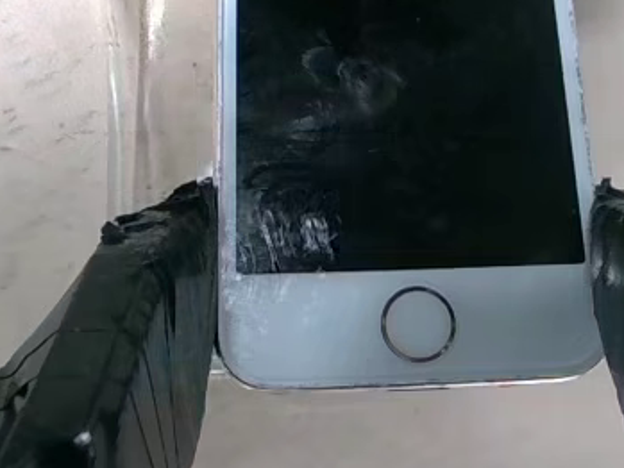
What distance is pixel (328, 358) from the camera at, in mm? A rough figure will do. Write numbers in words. one hundred one millimetres
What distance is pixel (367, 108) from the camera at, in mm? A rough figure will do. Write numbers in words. one hundred two millimetres
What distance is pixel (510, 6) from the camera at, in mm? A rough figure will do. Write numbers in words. one hundred four millimetres
